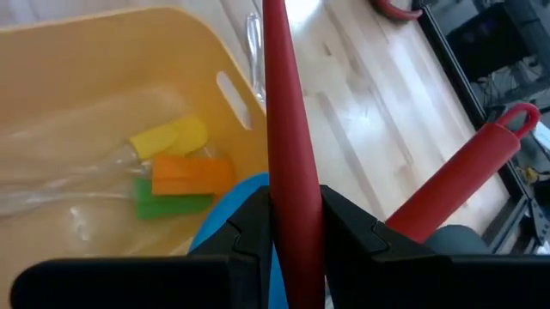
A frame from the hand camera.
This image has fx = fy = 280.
Of the two, pixel (x=95, y=154) and pixel (x=485, y=148), which one is farther back?
[A] pixel (x=485, y=148)
[B] pixel (x=95, y=154)
-> B
quick q: pixel (x=15, y=230) farther from cam than pixel (x=337, y=166)?
[A] No
[B] Yes
-> A
Give me the depth of pixel (x=61, y=155).
[A] 19.6 cm
[B] 85.1 cm
[C] 40.8 cm
-> A
